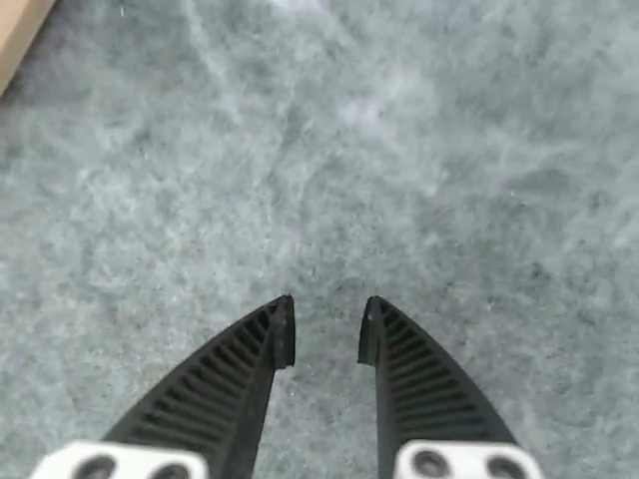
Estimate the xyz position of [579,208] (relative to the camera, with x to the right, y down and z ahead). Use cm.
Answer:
(8.0, -1.0, 14.4)

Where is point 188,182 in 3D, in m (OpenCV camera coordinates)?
(-0.041, -0.017, 0.132)

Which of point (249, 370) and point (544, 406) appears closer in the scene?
point (249, 370)

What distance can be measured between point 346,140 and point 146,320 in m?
0.080

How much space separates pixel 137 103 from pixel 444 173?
93 millimetres

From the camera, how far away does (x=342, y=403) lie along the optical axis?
0.140 m

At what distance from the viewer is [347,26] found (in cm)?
13.4

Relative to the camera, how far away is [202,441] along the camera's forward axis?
0.080 meters

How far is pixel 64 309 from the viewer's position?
0.430 ft

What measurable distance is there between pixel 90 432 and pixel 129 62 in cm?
10.9

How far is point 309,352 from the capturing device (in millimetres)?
139

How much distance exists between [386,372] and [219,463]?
4.0 centimetres

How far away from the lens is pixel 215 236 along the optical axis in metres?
0.134

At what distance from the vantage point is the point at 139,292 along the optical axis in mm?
133

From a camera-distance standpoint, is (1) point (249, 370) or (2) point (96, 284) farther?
(2) point (96, 284)

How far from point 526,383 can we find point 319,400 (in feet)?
0.221

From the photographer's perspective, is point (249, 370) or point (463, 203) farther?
point (463, 203)

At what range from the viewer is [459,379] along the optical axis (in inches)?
3.77

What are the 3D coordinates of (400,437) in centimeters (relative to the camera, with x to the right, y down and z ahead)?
(1.3, 3.6, 8.2)

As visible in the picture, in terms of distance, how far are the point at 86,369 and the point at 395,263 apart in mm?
97

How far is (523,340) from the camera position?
14.5cm
